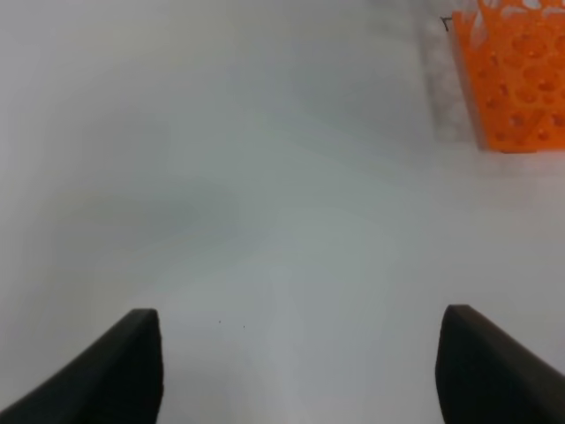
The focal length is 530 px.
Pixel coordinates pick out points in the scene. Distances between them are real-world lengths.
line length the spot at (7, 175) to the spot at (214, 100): 17.5cm
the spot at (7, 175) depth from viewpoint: 41.7cm
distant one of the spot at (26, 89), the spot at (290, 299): the spot at (26, 89)
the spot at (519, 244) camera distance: 40.8cm
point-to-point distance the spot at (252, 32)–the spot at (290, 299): 27.0cm
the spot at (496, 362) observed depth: 9.5cm
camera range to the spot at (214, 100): 46.5cm
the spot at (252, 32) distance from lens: 51.0cm
